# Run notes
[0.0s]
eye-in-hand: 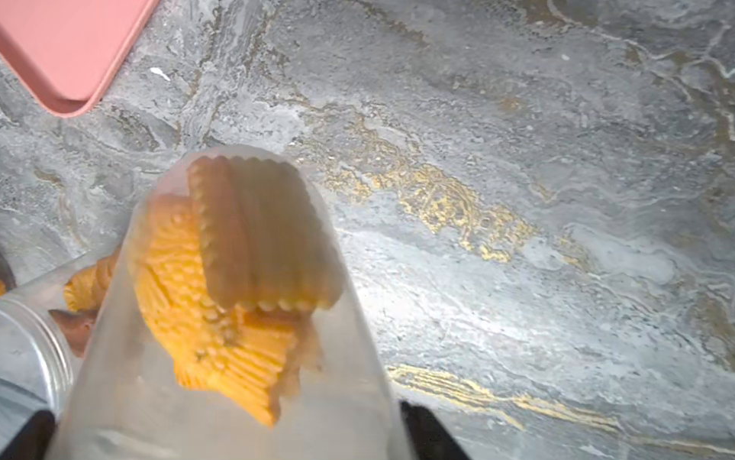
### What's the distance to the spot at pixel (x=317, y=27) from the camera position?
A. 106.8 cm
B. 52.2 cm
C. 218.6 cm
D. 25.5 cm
D

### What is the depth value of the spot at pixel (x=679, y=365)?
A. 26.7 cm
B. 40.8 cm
A

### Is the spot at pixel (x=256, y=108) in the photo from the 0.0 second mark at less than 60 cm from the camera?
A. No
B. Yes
B

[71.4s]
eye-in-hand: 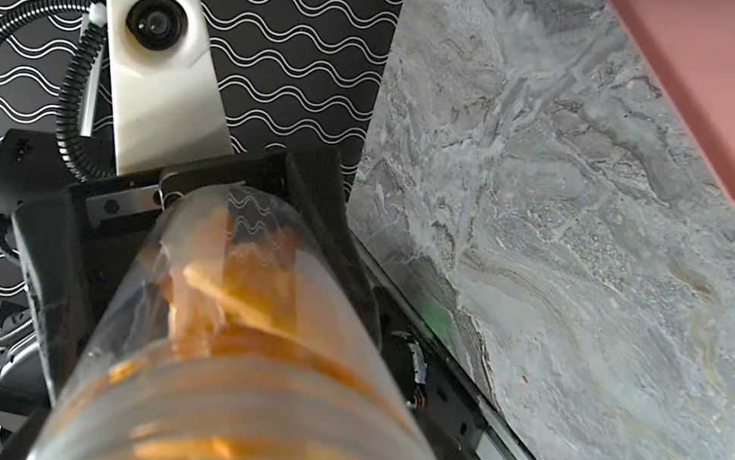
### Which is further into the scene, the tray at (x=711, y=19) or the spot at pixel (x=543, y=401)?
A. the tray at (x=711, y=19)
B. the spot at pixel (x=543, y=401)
B

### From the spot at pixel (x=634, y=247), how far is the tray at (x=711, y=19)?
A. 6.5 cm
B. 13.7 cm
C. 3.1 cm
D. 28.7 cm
B

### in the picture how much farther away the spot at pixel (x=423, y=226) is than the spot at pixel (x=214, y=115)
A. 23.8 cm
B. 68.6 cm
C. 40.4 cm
C

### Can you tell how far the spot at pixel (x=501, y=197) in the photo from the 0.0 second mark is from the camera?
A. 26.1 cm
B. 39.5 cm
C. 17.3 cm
A

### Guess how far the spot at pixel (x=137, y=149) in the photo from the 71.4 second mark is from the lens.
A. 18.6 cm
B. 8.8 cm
A

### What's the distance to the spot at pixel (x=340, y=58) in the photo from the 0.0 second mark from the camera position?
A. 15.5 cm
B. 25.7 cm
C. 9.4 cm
B

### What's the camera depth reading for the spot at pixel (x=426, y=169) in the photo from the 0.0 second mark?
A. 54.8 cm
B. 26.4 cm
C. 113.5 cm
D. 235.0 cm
B

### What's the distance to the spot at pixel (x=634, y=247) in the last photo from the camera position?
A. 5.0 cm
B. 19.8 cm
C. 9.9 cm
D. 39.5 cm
D

